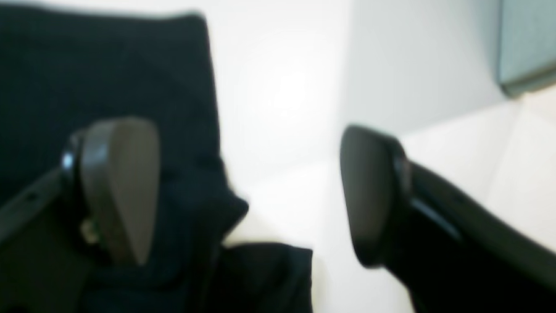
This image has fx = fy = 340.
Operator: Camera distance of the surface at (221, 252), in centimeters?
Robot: 18.7
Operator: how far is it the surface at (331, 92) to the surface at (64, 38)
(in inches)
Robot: 6.5
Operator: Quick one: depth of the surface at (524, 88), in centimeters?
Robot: 27.2
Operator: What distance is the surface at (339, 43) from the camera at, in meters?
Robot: 0.240
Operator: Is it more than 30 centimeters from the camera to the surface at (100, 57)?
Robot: No.
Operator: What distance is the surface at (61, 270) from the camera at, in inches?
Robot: 2.6
